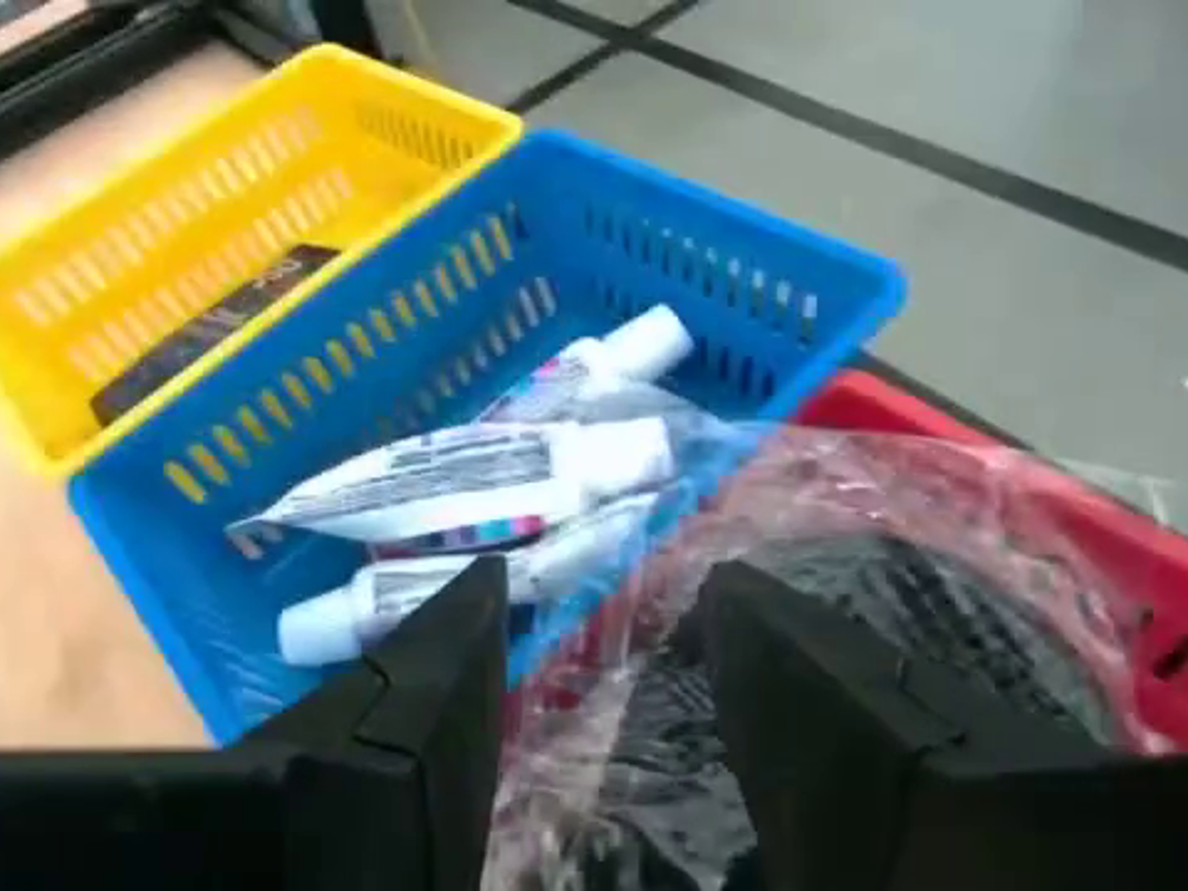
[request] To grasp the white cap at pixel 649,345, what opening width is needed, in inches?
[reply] 0.7 in.
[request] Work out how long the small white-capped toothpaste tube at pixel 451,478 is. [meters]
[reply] 0.085 m.
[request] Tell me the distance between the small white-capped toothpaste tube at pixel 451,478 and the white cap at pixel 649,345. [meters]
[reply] 0.059 m.
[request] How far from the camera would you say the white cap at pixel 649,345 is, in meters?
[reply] 0.193 m.
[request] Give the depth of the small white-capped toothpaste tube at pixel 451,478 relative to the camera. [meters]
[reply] 0.173 m.
